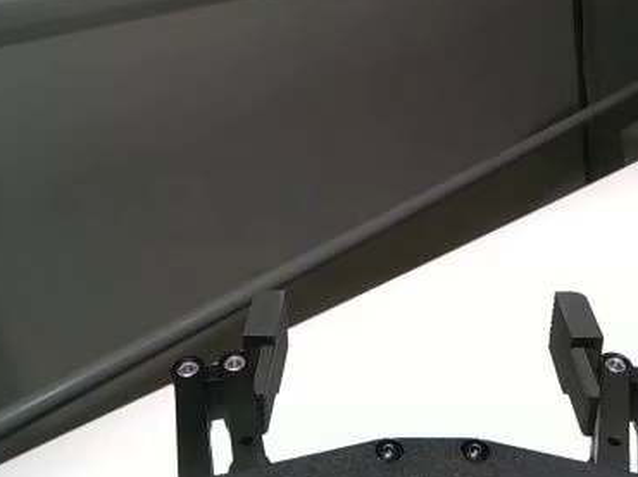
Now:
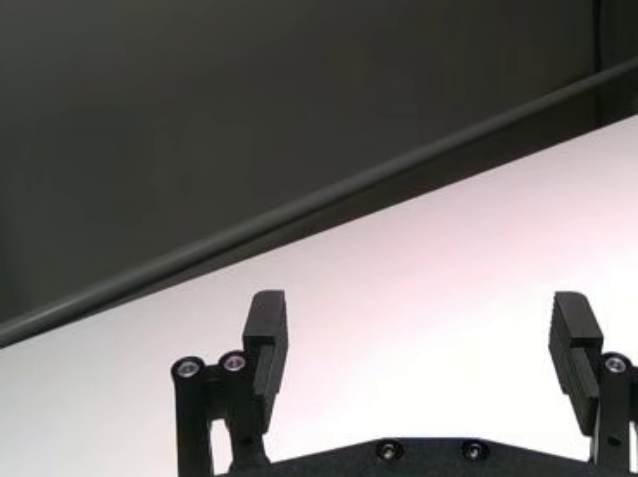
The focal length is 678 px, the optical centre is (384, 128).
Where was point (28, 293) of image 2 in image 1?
[22, 370]
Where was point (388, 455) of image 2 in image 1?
on the gripper
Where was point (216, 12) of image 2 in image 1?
[203, 73]
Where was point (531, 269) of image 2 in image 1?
[538, 346]
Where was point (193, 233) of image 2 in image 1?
[189, 295]
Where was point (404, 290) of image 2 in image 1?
[412, 376]
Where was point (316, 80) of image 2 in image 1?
[305, 133]
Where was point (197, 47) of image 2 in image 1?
[185, 109]
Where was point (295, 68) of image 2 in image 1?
[284, 122]
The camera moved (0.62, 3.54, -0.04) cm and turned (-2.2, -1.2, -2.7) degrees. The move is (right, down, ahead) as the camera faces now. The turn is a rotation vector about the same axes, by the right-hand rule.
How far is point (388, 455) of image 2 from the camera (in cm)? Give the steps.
Same point in image 1: it moves with the camera, so can't triangulate
Depth by eye: about 11.2 cm
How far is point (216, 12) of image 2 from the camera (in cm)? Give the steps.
Same point in image 1: (203, 73)
Lens distortion: small
With the camera's turn undone = (203, 73) rotated by (2.2, 1.2, 2.7) degrees = (221, 39)
Shift in y = 39 - 12 = 27 px
Pixels from centre = 39 - 128 = -89 px
Depth = (focal length * move down - pixels from centre * move ahead) / shift = (678 * 3.54 - (-89) * (-0.04)) / 27 = (2400.12 - 3.56) / 27 = 2396.56 / 27 = 88.8 cm
